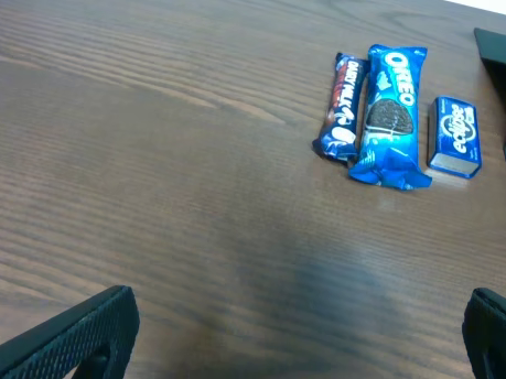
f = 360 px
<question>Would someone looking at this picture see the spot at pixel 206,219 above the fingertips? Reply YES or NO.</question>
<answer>YES.</answer>
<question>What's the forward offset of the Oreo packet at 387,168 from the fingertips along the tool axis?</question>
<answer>Approx. 167 millimeters.</answer>
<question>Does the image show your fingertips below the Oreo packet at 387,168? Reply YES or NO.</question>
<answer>YES.</answer>
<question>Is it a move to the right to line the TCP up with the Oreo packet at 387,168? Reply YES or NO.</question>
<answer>YES</answer>
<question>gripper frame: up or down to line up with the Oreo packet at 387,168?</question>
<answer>Down.</answer>
